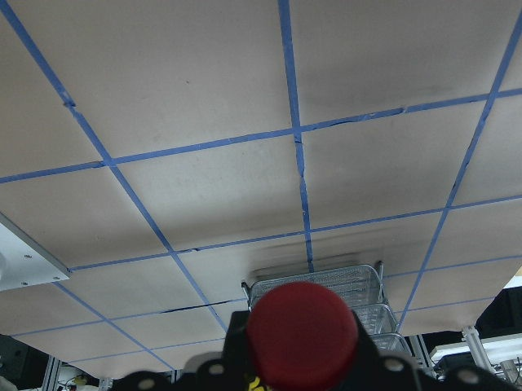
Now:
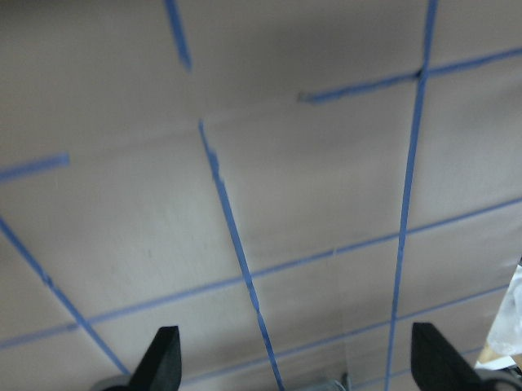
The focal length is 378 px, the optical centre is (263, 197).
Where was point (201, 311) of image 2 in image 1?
[240, 167]
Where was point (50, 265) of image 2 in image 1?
[73, 82]
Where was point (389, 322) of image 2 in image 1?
[442, 209]
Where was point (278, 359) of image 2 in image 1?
[313, 234]
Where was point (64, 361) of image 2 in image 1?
[92, 205]
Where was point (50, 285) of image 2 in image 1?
[74, 109]
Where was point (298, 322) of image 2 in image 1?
[343, 196]
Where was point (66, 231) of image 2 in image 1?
[89, 34]
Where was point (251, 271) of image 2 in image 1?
[302, 122]
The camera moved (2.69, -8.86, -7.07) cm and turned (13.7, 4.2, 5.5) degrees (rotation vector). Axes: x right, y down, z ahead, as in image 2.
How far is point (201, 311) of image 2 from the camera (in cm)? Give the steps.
Match in image 1: (240, 167)
Lens distortion: small
Corrected for the turn = (240, 167) rotated by (-13.7, -4.2, -5.5) degrees = (213, 262)
Parallax in y = 262 - 311 = -49 px
Pixels from centre = 262 - 197 = 65 px
Depth = (focal length · move down - pixels from centre · move ahead) / parallax = (378 · (-8.86) - 65 · (-7.07)) / (-49) = (-3349.08 - (-459.55)) / (-49) = -2889.53 / (-49) = 59.0 cm
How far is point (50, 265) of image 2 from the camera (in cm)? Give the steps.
Match in image 1: (73, 82)
Lens distortion: small
Corrected for the turn = (73, 82) rotated by (-13.7, -4.2, -5.5) degrees = (39, 193)
Parallax in y = 193 - 265 = -72 px
Pixels from centre = 193 - 197 = -4 px
Depth = (focal length · move down - pixels from centre · move ahead) / parallax = (378 · (-8.86) - (-4) · (-7.07)) / (-72) = (-3349.08 - 28.28) / (-72) = -3377.36 / (-72) = 46.9 cm
